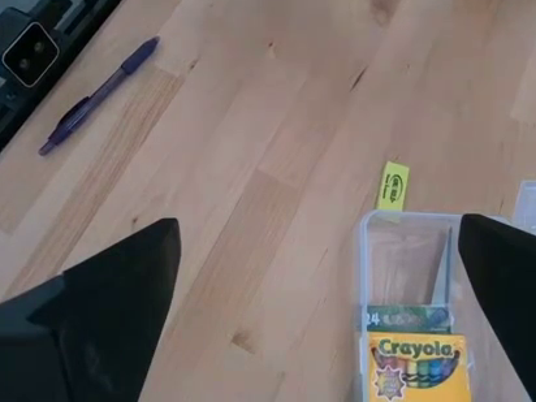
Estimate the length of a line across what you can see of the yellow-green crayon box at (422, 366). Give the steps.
Real size ≈ 6.7 cm
Opposite edges: (370, 366), (466, 366)
Size in the image = 466 − 370 = 96 px
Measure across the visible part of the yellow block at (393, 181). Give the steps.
Real size ≈ 4.2 cm
Opposite edges: (389, 210), (397, 164)
Size in the image = √((397 − 389)² + (210 − 164)²) = 47 px
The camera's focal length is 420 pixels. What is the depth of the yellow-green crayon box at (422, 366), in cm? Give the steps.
Distance = focal length × real size ÷ size in the image = 420 × 6.7 ÷ 96 = 29.3 cm
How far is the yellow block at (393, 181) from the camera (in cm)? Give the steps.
Distance = focal length × real size ÷ size in the image = 420 × 4.2 ÷ 47 = 37.5 cm
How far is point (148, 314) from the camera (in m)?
0.086
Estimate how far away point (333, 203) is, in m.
0.357
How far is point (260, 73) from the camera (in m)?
0.388
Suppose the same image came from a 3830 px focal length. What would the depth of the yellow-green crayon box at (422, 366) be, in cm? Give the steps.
Distance = focal length × real size ÷ size in the image = 3830 × 6.7 ÷ 96 = 267.3 cm
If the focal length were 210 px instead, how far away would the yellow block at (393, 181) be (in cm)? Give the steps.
Distance = focal length × real size ÷ size in the image = 210 × 4.2 ÷ 47 = 18.8 cm
